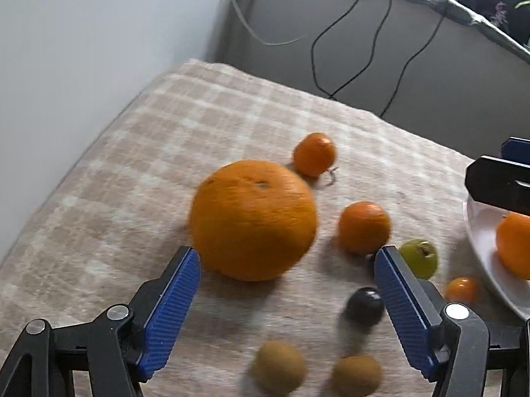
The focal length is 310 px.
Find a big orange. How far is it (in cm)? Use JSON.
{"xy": [252, 221], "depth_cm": 14.8}
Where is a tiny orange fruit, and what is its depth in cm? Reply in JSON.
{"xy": [461, 290], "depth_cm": 19.2}
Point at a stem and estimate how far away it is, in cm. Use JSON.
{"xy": [333, 175], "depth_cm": 27.3}
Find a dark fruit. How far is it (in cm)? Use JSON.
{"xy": [364, 306], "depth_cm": 16.5}
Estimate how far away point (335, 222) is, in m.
0.233
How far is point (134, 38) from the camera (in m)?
0.247
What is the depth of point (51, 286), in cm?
12.6
